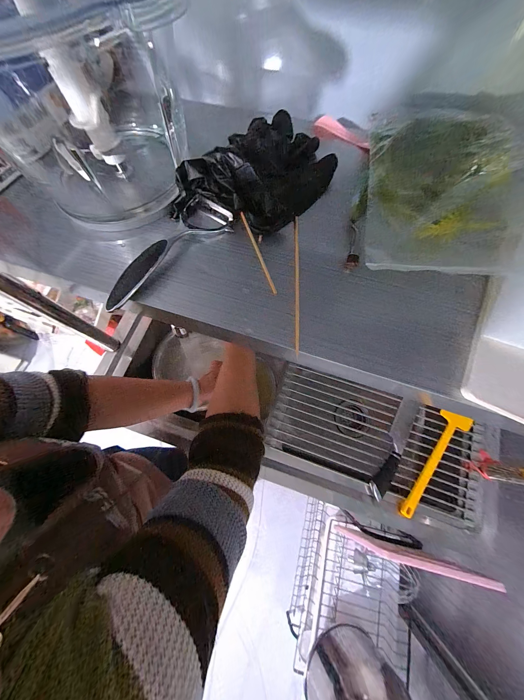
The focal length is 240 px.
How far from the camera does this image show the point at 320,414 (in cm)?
56.9

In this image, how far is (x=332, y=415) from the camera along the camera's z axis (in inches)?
22.27

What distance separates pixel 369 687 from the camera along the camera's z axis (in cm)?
51.3

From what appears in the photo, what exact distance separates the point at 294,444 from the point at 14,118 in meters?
0.628

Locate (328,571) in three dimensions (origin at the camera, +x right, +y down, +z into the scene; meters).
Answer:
(0.192, 0.638, 0.690)

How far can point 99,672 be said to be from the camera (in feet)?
0.450

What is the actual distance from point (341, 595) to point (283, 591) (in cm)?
51.6

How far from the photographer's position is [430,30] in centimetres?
22.8

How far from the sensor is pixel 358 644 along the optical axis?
0.596 metres

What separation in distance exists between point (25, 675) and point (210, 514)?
0.474ft

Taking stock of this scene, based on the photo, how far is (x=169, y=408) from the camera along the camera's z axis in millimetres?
478

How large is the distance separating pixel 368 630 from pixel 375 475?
1.719 feet

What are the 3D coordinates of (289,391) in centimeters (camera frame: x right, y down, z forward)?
(6.6, 10.2, 58.3)

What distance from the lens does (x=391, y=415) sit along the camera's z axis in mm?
555

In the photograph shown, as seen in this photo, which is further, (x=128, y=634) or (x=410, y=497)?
(x=410, y=497)

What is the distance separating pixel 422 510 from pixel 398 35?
0.738 meters

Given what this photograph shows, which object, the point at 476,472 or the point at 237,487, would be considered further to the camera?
the point at 476,472

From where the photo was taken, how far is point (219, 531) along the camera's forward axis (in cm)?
25.0

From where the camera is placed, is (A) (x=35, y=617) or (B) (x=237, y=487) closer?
(A) (x=35, y=617)

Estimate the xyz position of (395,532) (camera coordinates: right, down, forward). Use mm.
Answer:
(408, 554, 728)

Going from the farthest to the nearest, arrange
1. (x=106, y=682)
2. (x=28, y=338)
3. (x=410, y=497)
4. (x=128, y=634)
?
(x=28, y=338)
(x=410, y=497)
(x=128, y=634)
(x=106, y=682)

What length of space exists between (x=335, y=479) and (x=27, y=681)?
0.497 m

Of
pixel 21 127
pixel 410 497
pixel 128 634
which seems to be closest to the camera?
pixel 128 634
